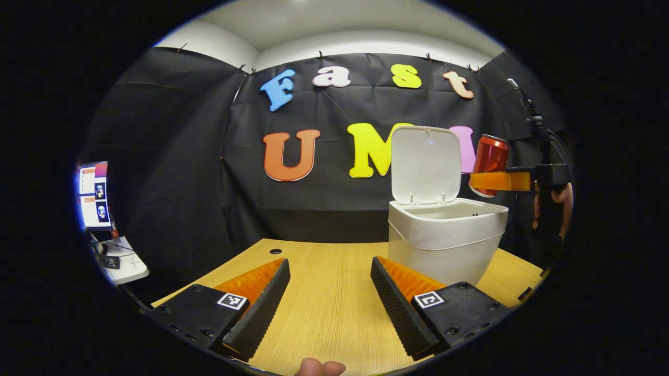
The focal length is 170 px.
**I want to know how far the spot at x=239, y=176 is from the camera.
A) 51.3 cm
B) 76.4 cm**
B

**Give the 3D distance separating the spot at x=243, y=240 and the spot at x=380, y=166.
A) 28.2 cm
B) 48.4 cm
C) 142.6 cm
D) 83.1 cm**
D

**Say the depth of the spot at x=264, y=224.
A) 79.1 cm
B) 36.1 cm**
A

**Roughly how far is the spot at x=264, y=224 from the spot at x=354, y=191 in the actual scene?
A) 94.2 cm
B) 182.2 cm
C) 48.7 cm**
C

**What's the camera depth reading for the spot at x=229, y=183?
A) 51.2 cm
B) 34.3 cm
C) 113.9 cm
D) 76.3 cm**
D

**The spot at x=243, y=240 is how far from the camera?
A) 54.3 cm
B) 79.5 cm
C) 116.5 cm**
B

